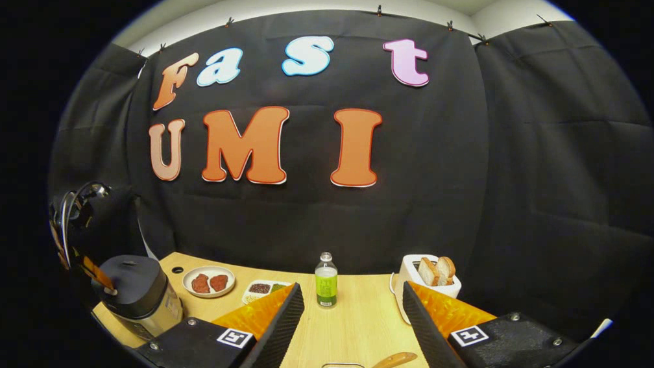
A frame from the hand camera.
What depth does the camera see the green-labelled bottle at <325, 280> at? About 49.5 cm.
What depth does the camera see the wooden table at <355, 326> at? About 42.4 cm.
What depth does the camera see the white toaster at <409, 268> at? About 48.0 cm.
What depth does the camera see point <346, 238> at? About 74.5 cm.
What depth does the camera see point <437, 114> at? About 67.0 cm.
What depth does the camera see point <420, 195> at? About 71.0 cm.
